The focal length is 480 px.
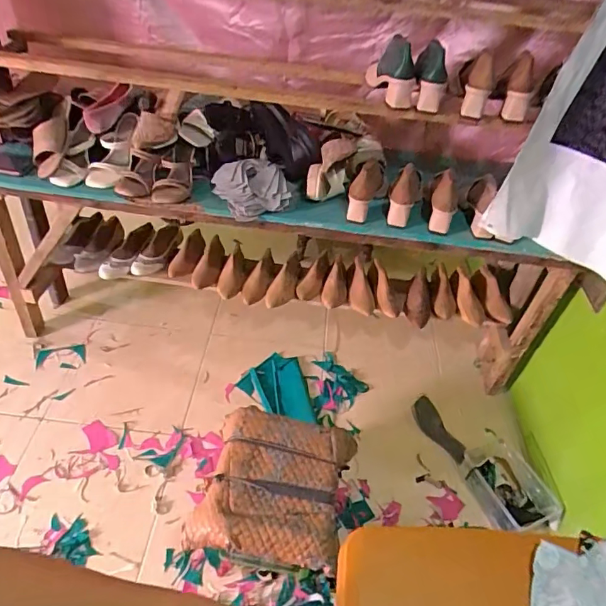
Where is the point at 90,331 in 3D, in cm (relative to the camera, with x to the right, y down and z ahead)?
(-75.0, 10.1, 170.1)

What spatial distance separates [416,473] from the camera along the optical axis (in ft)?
4.682

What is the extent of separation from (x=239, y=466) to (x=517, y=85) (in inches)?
42.45

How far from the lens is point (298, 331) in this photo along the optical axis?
1.731 metres

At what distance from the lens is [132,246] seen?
1555mm

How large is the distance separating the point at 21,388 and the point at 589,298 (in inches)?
66.28

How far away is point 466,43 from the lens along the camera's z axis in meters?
1.347

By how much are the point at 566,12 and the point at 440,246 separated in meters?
0.712

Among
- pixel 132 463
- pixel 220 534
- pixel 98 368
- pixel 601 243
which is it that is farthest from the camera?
pixel 98 368

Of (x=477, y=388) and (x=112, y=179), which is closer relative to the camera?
(x=112, y=179)

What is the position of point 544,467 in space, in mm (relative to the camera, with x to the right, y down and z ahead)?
(702, 479, 1405)

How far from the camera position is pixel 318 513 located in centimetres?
101.8

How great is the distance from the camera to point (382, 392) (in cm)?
163.4

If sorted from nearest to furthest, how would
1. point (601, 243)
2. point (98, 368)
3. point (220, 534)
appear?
point (220, 534), point (601, 243), point (98, 368)

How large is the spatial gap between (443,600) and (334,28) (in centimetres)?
133.1

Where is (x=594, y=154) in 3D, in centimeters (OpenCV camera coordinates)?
(67.9, -34.4, 112.2)

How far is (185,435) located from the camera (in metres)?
1.422

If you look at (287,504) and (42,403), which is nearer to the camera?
(287,504)

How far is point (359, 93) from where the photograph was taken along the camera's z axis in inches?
55.46

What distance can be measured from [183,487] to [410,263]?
4.291 feet

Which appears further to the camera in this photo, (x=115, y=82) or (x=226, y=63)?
(x=226, y=63)

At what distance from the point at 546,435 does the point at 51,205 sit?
1.593m

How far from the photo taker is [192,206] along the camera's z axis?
118.7 centimetres
